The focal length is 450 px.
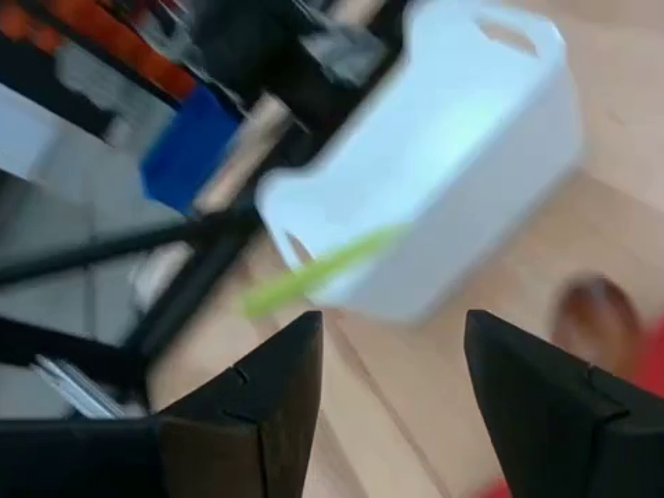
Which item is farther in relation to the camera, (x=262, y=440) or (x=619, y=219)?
(x=619, y=219)

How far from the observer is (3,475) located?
3.7 cm

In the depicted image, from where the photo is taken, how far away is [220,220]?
1.471 feet

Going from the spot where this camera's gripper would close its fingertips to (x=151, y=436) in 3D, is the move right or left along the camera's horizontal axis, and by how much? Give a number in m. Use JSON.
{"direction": "left", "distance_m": 0.029}

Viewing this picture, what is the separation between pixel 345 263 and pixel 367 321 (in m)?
0.086

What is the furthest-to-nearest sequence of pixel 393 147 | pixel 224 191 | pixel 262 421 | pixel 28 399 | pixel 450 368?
pixel 28 399 → pixel 224 191 → pixel 393 147 → pixel 450 368 → pixel 262 421

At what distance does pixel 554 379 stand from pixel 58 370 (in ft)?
1.635

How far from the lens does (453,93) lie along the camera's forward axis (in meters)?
0.334

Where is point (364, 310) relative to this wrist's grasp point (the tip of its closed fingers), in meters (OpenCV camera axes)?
(0.005, 0.018, 0.160)

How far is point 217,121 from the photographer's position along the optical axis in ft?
6.734

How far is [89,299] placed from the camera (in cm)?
305.0

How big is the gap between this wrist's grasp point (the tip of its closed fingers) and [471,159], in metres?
0.143

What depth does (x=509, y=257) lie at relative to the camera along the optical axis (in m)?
0.275

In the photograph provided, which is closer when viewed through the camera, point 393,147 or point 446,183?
point 446,183

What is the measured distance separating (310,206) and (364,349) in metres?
0.118

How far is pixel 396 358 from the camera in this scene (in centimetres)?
30.2

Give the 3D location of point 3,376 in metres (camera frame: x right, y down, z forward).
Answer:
(-2.325, 0.906, 3.219)

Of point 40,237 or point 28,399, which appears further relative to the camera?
point 40,237

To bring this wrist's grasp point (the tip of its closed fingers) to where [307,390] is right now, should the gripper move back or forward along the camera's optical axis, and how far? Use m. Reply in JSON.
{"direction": "back", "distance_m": 0.023}

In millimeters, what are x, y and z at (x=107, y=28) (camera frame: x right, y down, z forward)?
(-912, -897, 1841)

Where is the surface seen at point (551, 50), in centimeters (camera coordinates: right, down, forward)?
(10.6, -9.6, 21.1)

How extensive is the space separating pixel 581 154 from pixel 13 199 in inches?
207.07

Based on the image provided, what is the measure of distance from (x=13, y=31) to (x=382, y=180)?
7.241 ft

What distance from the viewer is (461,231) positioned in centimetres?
25.8

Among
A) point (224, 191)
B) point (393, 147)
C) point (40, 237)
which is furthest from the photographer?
point (40, 237)

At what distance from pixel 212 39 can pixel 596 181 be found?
308 millimetres

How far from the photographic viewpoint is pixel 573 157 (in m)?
0.259
